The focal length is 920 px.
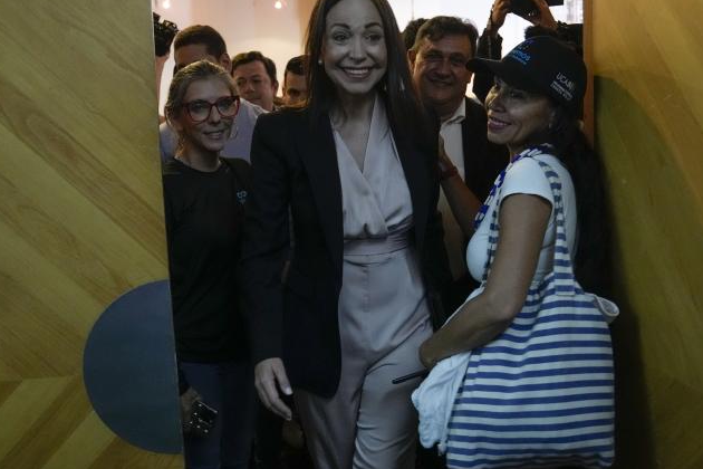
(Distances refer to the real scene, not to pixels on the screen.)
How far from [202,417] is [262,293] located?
0.42m

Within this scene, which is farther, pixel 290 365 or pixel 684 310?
pixel 290 365

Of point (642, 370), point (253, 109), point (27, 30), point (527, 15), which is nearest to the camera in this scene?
point (27, 30)

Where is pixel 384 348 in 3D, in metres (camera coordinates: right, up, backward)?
(0.08, -0.27, -2.17)

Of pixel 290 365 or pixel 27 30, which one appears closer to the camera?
pixel 27 30

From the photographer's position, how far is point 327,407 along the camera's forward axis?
2214 mm

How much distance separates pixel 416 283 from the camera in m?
2.20

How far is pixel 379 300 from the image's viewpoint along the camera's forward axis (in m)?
2.17

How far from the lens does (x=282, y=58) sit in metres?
8.53

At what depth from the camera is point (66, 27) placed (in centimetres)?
168

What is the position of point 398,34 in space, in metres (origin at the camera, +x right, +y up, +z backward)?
(0.11, 0.45, -2.12)

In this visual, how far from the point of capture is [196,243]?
7.91 ft

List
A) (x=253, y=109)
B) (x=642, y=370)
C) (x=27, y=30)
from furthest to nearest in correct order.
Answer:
(x=253, y=109), (x=642, y=370), (x=27, y=30)

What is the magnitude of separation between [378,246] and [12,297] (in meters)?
0.83

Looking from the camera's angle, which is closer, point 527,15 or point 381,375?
point 381,375

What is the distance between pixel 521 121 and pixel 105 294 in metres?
0.93

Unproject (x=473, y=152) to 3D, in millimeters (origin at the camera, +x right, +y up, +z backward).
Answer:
(365, 244, -2760)

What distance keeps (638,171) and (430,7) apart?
6631mm

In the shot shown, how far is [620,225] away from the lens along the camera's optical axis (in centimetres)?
204

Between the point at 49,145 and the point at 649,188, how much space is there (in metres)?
1.19

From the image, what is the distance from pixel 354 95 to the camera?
2185mm

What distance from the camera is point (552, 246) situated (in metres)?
1.85

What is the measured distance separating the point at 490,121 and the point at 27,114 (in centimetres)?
96
